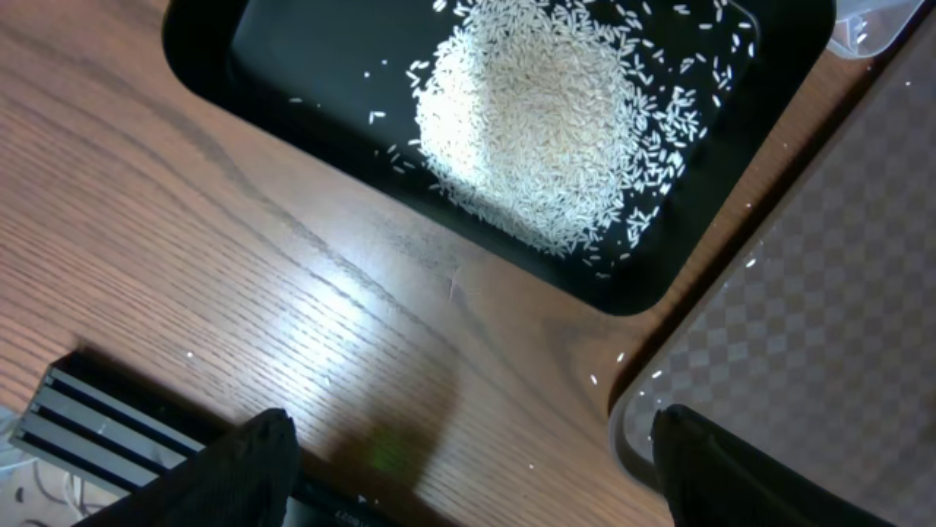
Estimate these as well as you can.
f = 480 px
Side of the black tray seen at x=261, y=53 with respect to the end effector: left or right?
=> Left!
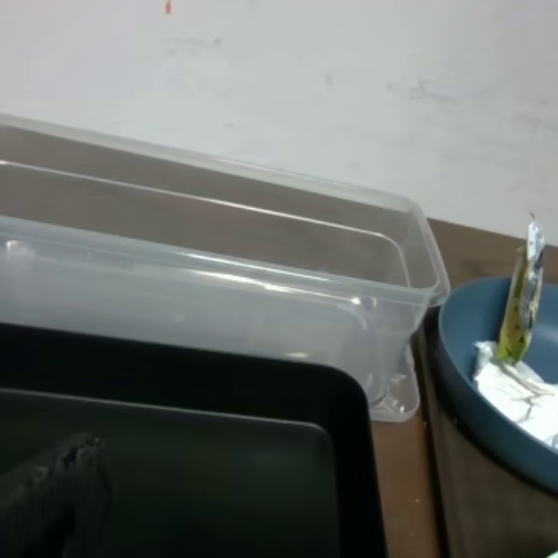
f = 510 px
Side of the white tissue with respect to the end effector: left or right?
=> Right!
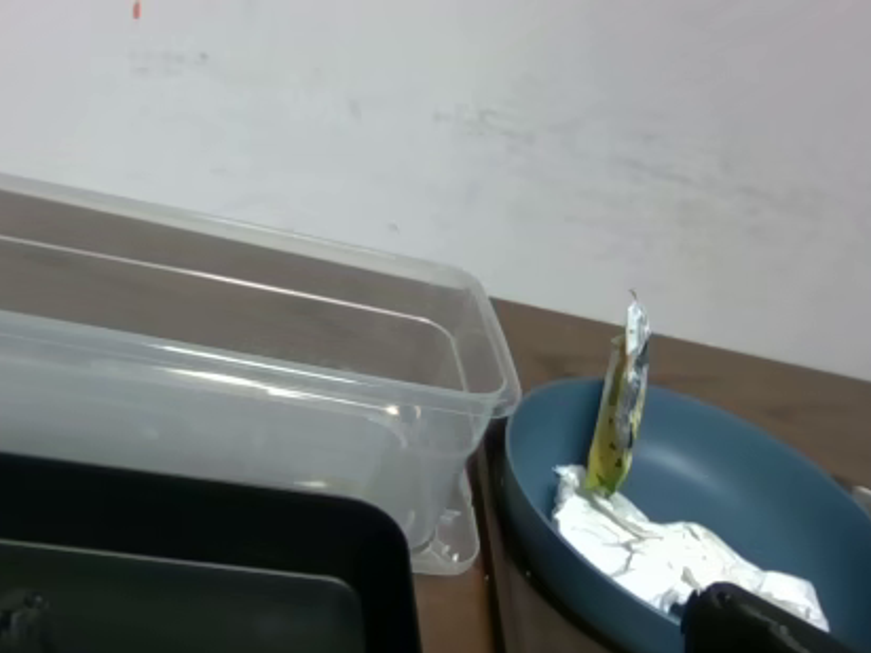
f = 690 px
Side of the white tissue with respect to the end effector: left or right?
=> Right!
